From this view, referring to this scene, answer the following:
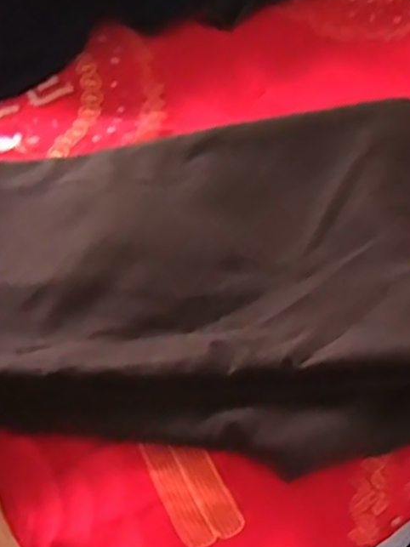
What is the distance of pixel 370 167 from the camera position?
0.56 metres

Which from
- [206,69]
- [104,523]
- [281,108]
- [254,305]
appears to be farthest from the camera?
[206,69]

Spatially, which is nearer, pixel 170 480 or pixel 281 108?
pixel 170 480

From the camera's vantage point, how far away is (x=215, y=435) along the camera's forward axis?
46.7 centimetres

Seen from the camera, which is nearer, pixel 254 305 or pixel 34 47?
pixel 254 305

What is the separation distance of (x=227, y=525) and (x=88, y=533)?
0.10 m

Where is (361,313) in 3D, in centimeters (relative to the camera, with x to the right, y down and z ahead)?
(11.3, 3.0, 48.9)

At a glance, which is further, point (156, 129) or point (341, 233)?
point (156, 129)

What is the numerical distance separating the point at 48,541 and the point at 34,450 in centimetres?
7.4

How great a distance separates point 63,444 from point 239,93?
0.40 meters

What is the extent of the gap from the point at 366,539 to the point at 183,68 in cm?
52.2

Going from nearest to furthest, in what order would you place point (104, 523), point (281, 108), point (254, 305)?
point (104, 523) < point (254, 305) < point (281, 108)

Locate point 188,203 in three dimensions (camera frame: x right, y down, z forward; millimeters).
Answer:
(-13, -54, 568)

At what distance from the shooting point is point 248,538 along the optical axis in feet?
1.46

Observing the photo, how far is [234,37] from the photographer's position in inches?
30.65

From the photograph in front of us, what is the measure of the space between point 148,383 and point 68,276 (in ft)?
0.40

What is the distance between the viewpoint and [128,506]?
0.45 m

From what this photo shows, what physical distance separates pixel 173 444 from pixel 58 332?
0.12 metres

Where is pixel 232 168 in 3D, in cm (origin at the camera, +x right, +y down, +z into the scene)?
(2.3, -8.3, 57.9)

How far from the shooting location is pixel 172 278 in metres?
0.54

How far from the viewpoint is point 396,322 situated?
0.47 m

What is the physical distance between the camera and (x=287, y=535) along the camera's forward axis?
44.7cm

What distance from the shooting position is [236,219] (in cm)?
55.8
